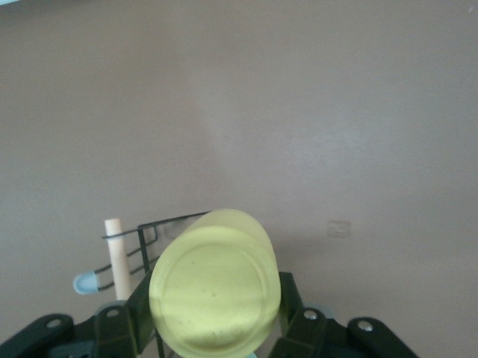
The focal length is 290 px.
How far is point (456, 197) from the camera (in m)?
0.363
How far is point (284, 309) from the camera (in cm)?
12.5
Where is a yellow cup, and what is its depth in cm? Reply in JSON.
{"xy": [214, 286], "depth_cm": 12.3}
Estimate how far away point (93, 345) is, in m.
0.096
